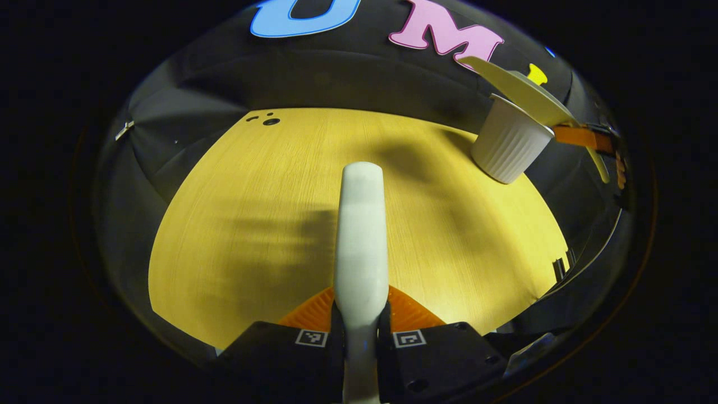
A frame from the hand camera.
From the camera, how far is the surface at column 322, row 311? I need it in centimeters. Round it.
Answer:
10
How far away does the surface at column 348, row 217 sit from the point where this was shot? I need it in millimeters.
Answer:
127
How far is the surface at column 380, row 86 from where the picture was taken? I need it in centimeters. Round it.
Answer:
50
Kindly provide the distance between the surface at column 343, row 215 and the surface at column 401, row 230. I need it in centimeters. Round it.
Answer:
18
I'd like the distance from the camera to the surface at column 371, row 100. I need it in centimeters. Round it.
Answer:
57
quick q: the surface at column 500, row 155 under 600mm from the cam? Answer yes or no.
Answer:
yes
